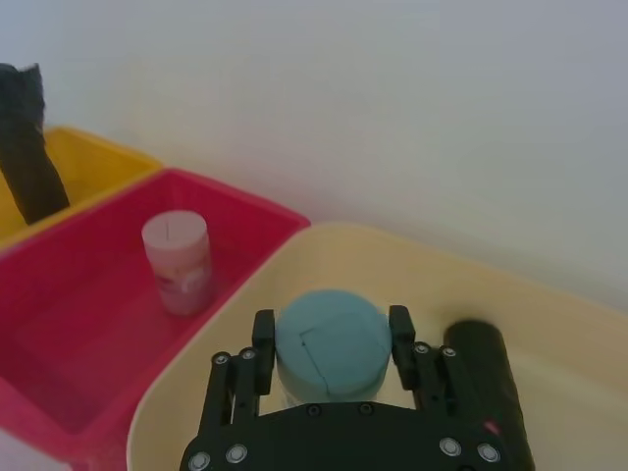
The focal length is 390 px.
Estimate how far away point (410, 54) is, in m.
0.303
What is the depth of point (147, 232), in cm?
30.1
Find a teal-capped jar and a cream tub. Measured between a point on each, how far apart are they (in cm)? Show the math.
Teal-capped jar: at (331, 343), depth: about 15.9 cm
Cream tub: at (412, 264), depth: about 32.8 cm
Offset in the image plane: about 7.9 cm
Depth offset = 32.8 - 15.9 = 16.9 cm
Straight-line distance = sqrt(offset in the image plane^2 + depth offset^2) = sqrt(7.9^2 + 16.9^2) = 18.7 cm
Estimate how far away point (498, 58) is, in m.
0.276
